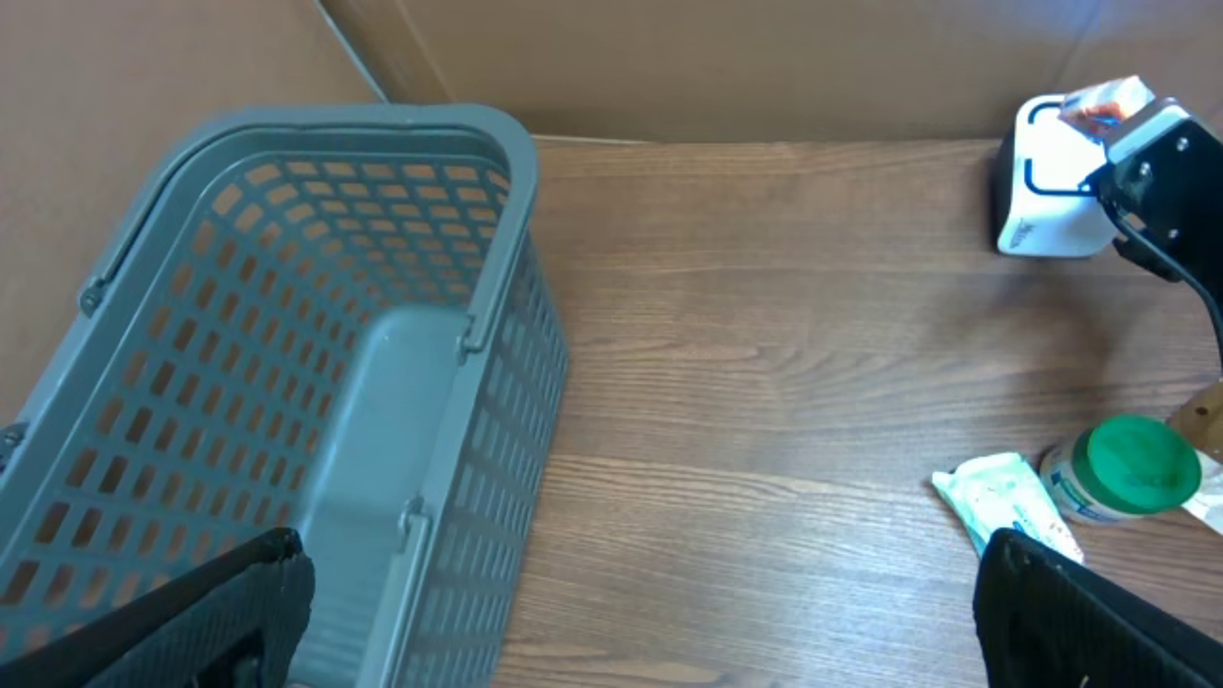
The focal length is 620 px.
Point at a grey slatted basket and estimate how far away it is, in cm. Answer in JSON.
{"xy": [302, 379], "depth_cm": 59.0}
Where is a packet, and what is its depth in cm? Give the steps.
Pixel: (996, 495)
Opposite edges: (974, 540), (1045, 492)
Size in pixels = √((1045 - 974)² + (540 - 492)²) = 86 px
True size ≈ 6.5 cm
Distance = focal length × true size / size in pixels = 620 × 6.5 / 86 = 46.9 cm
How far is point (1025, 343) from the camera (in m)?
0.552
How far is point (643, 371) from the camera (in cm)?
61.5
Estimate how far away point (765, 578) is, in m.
0.516
